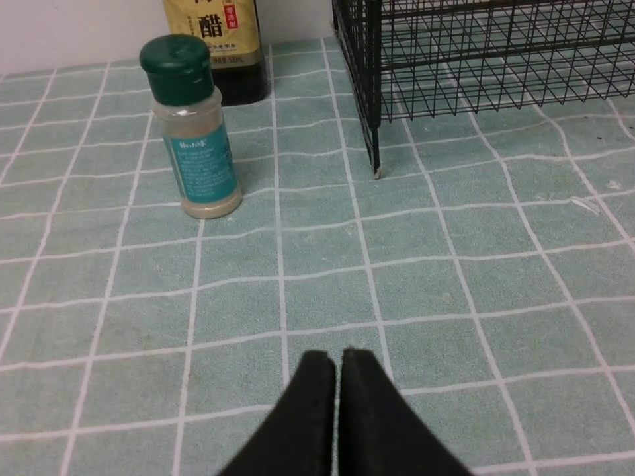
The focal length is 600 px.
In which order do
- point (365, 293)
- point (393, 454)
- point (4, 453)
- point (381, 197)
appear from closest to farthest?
point (393, 454) → point (4, 453) → point (365, 293) → point (381, 197)

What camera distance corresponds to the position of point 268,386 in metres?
0.28

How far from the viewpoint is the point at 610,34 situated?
520 mm

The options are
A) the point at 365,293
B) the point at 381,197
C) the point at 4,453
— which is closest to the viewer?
the point at 4,453

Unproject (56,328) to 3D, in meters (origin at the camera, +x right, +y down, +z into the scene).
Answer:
(-0.136, 0.047, 0.313)

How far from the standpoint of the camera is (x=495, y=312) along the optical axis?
30.1cm

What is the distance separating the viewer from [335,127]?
1.445 ft

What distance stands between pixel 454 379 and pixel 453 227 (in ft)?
0.35

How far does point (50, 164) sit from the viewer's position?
1.409 ft

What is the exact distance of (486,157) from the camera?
0.40 metres

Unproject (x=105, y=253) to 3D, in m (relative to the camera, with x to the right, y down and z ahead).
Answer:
(-0.125, 0.009, 0.354)

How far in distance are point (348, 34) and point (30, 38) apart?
0.29 m

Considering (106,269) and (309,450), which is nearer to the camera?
(309,450)

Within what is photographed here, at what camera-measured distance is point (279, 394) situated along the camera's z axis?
27.3 cm

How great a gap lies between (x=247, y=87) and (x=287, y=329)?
23.5cm

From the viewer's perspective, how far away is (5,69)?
1.799ft

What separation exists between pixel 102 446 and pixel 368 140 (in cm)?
24.4

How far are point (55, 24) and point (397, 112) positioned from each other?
312 millimetres

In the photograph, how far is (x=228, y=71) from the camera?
1.498 ft

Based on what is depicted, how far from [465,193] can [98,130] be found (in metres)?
0.28

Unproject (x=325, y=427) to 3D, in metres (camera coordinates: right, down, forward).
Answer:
(0.001, 0.028, 0.086)

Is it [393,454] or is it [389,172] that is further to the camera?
[389,172]

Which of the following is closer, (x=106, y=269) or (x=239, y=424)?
(x=239, y=424)
